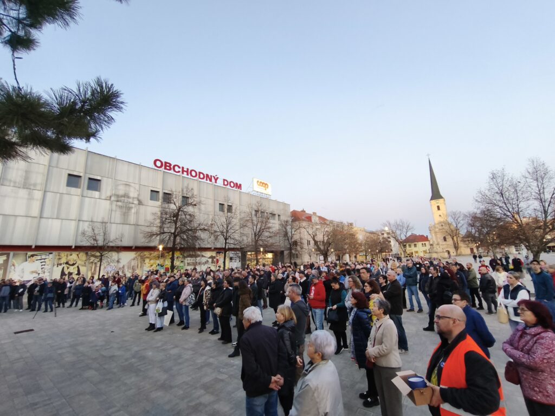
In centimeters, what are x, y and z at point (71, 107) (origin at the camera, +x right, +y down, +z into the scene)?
(-366, -178, 424)

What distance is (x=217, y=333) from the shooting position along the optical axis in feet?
29.8

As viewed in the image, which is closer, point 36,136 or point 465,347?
point 465,347

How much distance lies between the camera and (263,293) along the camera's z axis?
1077 cm

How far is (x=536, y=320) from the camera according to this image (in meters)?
2.72

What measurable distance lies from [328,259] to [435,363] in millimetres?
55194

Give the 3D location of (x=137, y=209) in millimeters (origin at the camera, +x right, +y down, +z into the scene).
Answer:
(-17532, 170, 30016)

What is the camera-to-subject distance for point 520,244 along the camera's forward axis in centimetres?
1828

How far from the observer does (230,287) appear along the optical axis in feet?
26.7

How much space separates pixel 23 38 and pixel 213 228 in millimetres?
33182

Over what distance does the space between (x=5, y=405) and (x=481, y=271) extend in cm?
1398

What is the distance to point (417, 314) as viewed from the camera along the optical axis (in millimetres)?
10492

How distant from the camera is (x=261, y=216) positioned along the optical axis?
44.4 meters

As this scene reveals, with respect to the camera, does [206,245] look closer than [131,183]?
No

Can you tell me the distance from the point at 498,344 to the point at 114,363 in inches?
419

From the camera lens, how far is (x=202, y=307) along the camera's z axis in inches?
378

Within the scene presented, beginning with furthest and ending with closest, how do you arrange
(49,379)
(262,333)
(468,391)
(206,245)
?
(206,245) → (49,379) → (262,333) → (468,391)

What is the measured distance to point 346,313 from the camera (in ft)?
21.4

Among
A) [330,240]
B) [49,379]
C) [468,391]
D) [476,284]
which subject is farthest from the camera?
[330,240]

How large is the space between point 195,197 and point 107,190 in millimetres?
11034

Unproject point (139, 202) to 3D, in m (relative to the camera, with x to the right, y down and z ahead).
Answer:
(-17.55, -0.65, 30.28)

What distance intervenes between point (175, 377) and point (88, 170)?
1153 inches

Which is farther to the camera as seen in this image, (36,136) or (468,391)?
(36,136)
